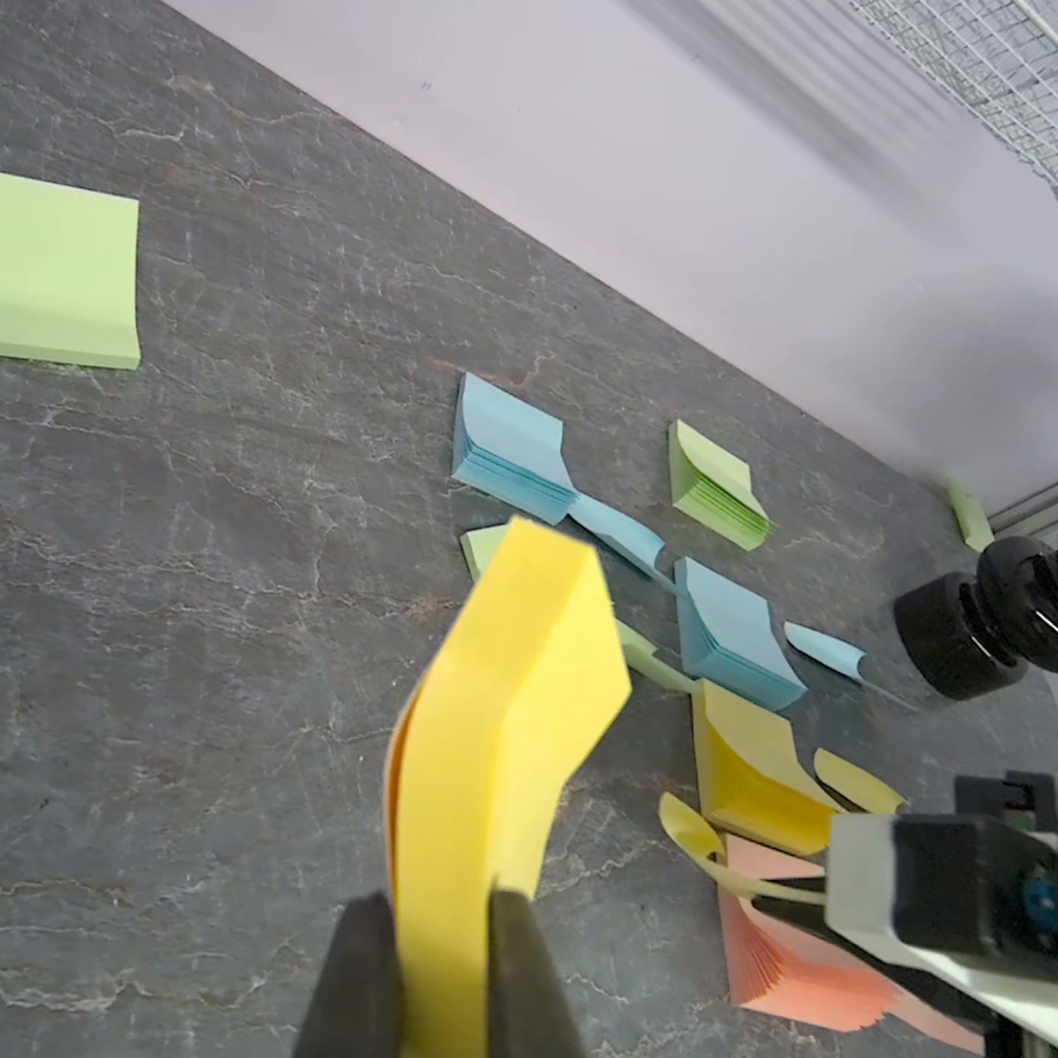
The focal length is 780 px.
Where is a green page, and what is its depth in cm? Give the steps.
Pixel: (43, 237)
Endpoints: (42, 359), (53, 184)
Size in pixels = sqrt((53 - 42)^2 + (359 - 184)^2) = 175 px
Real size: about 7.7 cm
Depth = focal length * real size / size in pixels = 780 * 7.7 / 175 = 34.3 cm
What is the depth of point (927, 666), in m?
0.623
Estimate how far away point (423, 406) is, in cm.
47.7
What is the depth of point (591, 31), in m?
0.581
